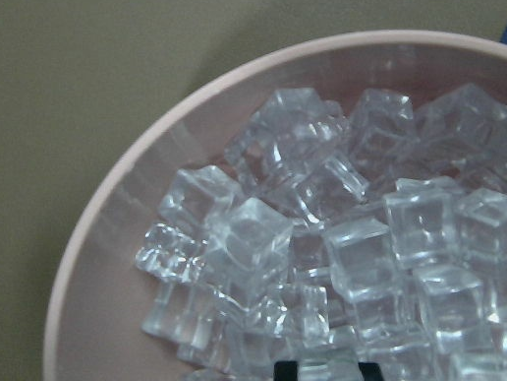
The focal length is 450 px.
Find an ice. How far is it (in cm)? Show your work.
Position in the image: (449, 289)
Edges: (447, 265), (459, 350)
Size in the image = √((459 − 447)² + (350 − 265)²) = 86 px
Physical size ≈ 3.0 cm
Depth = focal length × physical size / size in the image = 450 × 3.0 / 86 = 15.7 cm
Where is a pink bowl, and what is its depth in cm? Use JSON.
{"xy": [102, 297], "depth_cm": 15.1}
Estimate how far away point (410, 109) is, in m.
0.168
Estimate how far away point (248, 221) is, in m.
0.169
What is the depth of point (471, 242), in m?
0.163
